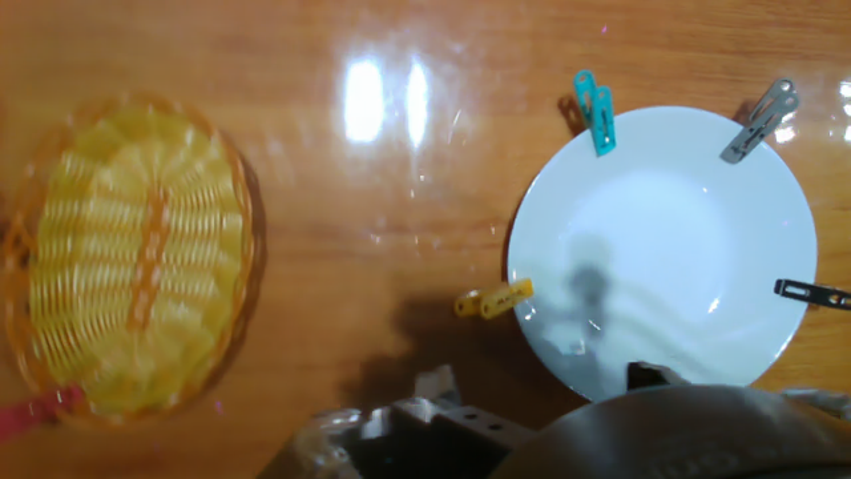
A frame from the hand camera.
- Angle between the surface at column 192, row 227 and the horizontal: 5°
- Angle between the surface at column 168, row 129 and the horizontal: 46°
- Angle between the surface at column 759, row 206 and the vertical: 55°
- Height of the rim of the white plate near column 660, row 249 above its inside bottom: 3 cm
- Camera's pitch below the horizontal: 86°
